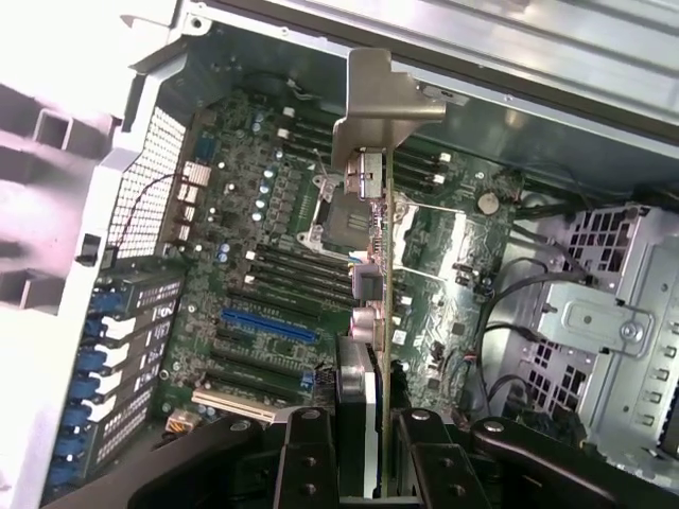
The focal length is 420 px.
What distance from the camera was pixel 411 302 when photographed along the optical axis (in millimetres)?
385

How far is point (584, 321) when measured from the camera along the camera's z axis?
321 mm

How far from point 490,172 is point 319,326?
0.714 feet

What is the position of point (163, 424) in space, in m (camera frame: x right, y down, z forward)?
(-0.168, 0.159, 0.400)

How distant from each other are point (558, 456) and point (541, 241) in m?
0.365

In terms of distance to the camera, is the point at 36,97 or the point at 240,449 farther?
the point at 36,97

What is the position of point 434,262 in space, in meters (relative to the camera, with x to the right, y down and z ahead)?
(0.091, 0.003, 0.396)

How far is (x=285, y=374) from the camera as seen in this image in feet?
1.311

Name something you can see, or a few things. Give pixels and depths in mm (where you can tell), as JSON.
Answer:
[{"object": "motherboard", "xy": [254, 212], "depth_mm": 393}, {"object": "silver-grey metal bracket", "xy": [382, 100], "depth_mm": 109}, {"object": "gpu", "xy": [375, 266]}]

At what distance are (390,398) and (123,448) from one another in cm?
31.8

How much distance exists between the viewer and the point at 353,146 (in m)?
0.132

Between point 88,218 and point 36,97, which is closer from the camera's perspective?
point 88,218

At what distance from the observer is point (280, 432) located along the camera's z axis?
0.348 ft

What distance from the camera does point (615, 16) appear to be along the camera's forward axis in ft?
1.343

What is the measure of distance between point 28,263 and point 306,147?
11.60 inches

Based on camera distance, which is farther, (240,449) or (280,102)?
(280,102)

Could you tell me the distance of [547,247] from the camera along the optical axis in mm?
412

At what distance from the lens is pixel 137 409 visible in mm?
362
